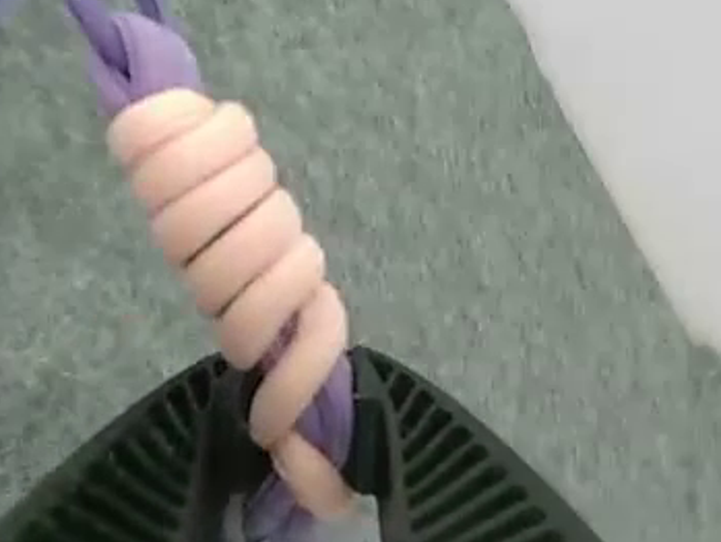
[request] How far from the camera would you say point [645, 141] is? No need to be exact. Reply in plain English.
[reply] The depth of point [645, 141] is 58 cm.
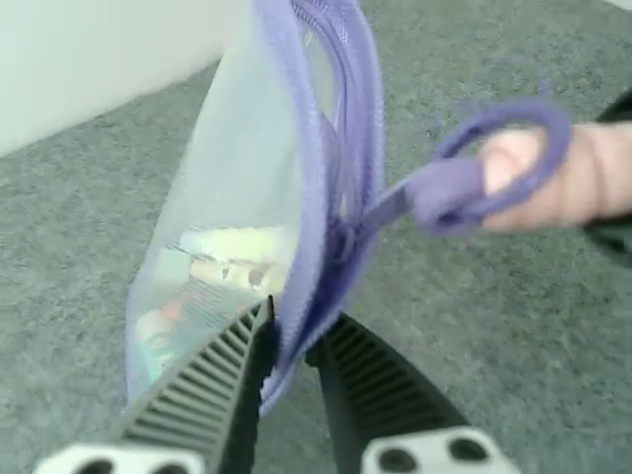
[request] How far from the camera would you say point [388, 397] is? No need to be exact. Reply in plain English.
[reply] The depth of point [388, 397] is 9 cm.
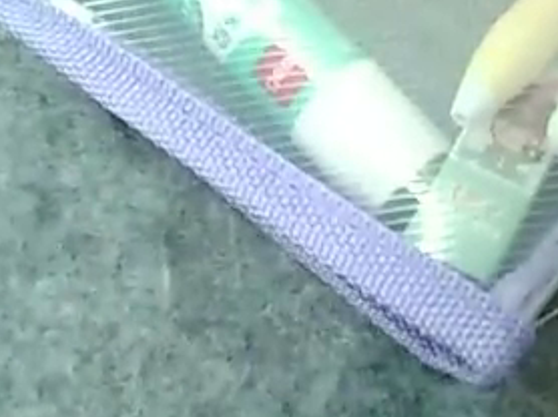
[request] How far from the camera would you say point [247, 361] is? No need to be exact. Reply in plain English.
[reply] The depth of point [247, 361] is 16 cm.
